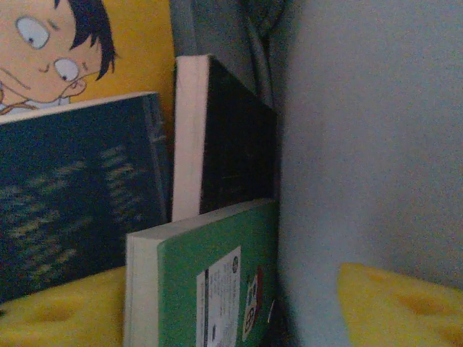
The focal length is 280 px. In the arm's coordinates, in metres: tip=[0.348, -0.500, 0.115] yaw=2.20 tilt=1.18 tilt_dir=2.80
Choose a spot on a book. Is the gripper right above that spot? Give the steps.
Book: at (181, 256)
Spot straight below the gripper: (212, 273)
Gap right in the image ≈ -0.021 m
Gap up in the image ≈ 0.010 m
Image right, in the arm's axes = (cos(yaw), sin(yaw)) = (cos(2.20), sin(2.20)) = (-0.589, 0.808)
Image up, in the arm's axes = (-sin(yaw), cos(yaw)) = (-0.808, -0.589)
Move = gap right × image right + gap up × image up = -0.021 × (-0.589, 0.808) + 0.010 × (-0.808, -0.589) = (0.004, -0.023) m
Target = tip + move = (0.348, -0.500) + (0.004, -0.023) = (0.352, -0.523) m
Distance to move = √(0.004² + (-0.023)²) = 0.023 m
Lined up (within 0.02 m)? 0.023 ≥ 0.02, so no
